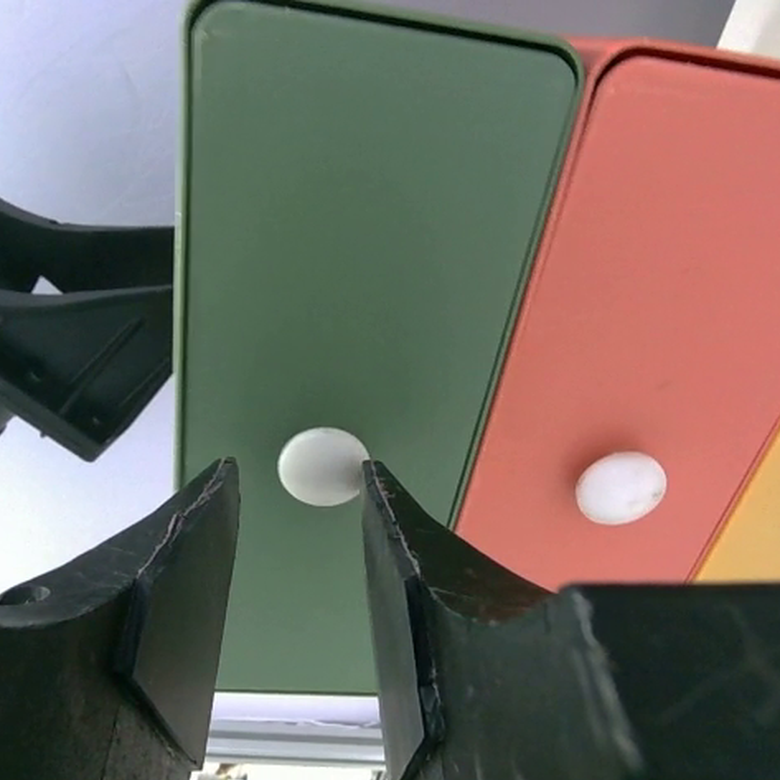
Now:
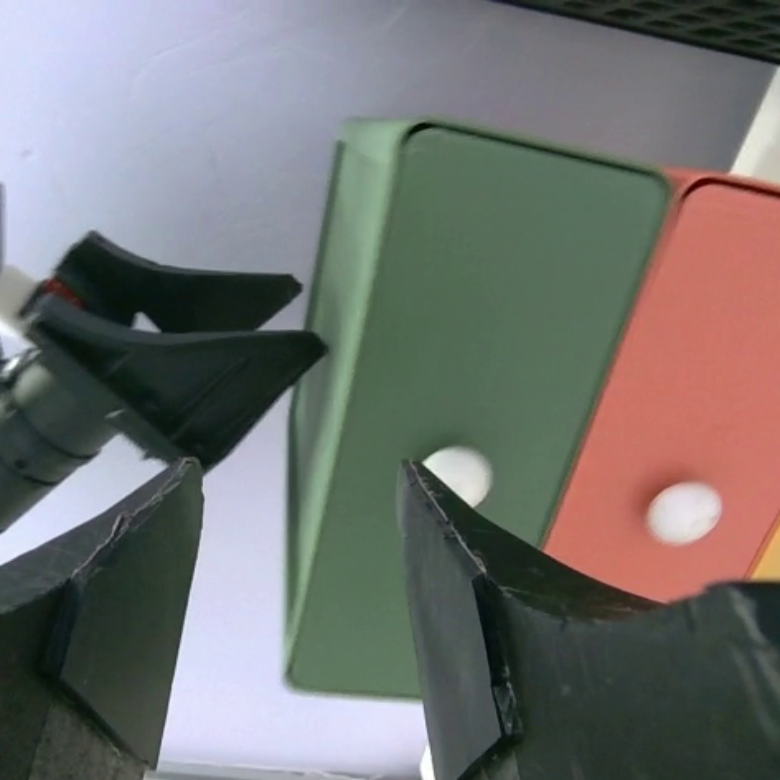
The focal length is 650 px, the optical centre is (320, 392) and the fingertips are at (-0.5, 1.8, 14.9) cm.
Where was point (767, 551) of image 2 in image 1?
[726, 531]
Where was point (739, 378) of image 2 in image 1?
[682, 315]
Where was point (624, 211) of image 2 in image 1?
[518, 102]
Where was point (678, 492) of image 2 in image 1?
[612, 464]
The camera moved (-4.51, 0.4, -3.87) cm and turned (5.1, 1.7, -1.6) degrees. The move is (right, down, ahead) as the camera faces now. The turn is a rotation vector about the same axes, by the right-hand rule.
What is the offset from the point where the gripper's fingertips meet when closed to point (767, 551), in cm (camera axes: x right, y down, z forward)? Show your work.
Same point in image 1: (726, 531)
Lens distortion: small
Corrected for the turn = (726, 531) rotated by (-5.1, -1.7, 1.6) degrees = (704, 601)
Shift in x = 704 − 767 = -63 px
Pixels from centre = 704 − 320 = 384 px
Depth = (focal length × move right − pixels from centre × move ahead) / shift = (650 × (-4.51) − 384 × (-3.87)) / (-63) = (-2931.5 − (-1486.08)) / (-63) = -1445.42 / (-63) = 22.9 cm
Right of the camera ≈ 16.0 cm
Down from the camera ≈ 5.7 cm
Offset = (right, down, depth) − fingertips = (16.0, 5.7, 22.9) − (-0.5, 1.8, 14.9) = (16.5, 3.9, 8.0) cm
Is that point where the fingertips would close? no
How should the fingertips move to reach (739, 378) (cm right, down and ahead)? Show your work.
Same point in image 1: (682, 315)
Lens distortion: small
Corrected for the turn = (682, 315) rotated by (-5.1, -1.7, 1.6) degrees = (656, 384)
Shift in x = 656 − 739 = -83 px
Pixels from centre = 656 − 320 = 336 px
Depth = (focal length × move right − pixels from centre × move ahead) / shift = (650 × (-4.51) − 336 × (-3.87)) / (-83) = (-2931.5 − (-1300.32)) / (-83) = -1631.18 / (-83) = 19.7 cm
Right of the camera ≈ 12.9 cm
Down from the camera ≈ -0.4 cm
Offset = (right, down, depth) − fingertips = (12.9, -0.4, 19.7) − (-0.5, 1.8, 14.9) = (13.4, -2.2, 4.8) cm
Is that point where the fingertips would close? no
